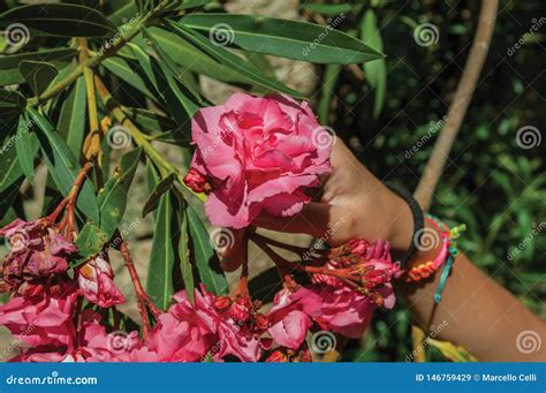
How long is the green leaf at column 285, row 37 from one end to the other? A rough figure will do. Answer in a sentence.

I make the green leaf at column 285, row 37 about 11 centimetres.

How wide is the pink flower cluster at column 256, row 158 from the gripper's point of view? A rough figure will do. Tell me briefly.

Roughly 7 centimetres.

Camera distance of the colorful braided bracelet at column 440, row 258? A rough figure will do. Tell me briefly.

79 centimetres from the camera.

